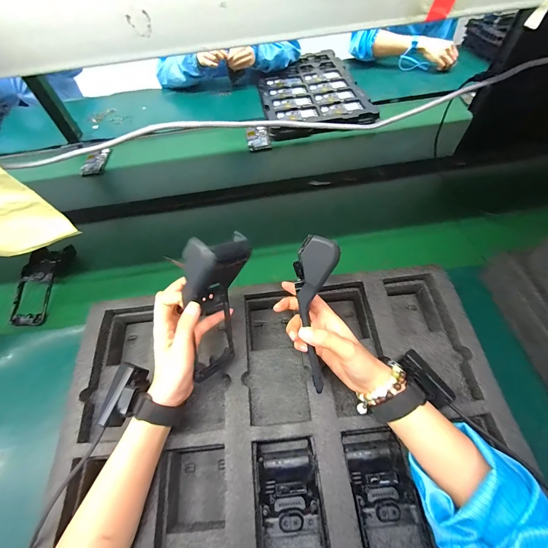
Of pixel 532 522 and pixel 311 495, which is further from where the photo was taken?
pixel 311 495

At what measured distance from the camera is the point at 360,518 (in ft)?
1.115

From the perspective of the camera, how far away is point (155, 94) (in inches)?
42.92

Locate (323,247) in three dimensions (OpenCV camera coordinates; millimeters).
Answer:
(53, -29, 307)

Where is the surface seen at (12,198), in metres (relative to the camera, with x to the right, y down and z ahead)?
(-0.276, -0.080, 0.292)

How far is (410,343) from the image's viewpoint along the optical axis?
0.446 metres

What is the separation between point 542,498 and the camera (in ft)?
0.962

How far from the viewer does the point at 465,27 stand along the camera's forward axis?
1.091 m

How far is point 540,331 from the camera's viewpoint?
456mm

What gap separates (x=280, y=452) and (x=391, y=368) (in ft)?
0.680

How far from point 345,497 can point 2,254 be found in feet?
1.672

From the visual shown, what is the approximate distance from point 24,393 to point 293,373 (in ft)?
1.583

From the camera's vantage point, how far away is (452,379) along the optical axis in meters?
0.421

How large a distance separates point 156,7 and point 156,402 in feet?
1.183

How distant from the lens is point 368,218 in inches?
24.30

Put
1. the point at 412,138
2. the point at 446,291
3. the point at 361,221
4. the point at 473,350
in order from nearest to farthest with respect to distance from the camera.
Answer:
1. the point at 473,350
2. the point at 446,291
3. the point at 361,221
4. the point at 412,138

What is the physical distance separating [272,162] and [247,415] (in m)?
0.839

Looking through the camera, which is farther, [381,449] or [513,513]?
[381,449]

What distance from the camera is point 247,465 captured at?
359mm

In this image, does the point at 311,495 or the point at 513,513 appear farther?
the point at 311,495

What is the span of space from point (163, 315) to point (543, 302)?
0.558m

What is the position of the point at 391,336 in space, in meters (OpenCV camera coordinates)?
(0.175, 0.092, 0.432)

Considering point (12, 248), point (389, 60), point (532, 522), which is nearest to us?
point (532, 522)
